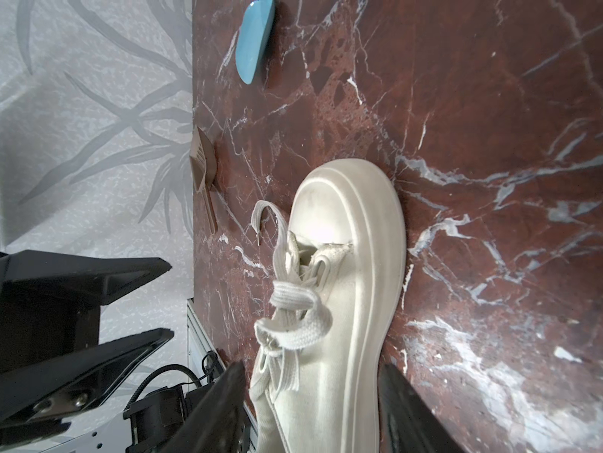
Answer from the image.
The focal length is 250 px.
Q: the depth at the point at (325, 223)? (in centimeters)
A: 16.2 centimeters
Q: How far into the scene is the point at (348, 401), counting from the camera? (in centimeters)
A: 17.0 centimeters
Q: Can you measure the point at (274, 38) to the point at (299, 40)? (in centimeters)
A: 5.5 centimeters
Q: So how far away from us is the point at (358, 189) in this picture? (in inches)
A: 6.1 inches
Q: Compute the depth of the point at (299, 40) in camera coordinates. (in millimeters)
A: 260 millimeters
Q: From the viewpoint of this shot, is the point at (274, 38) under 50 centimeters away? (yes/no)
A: yes
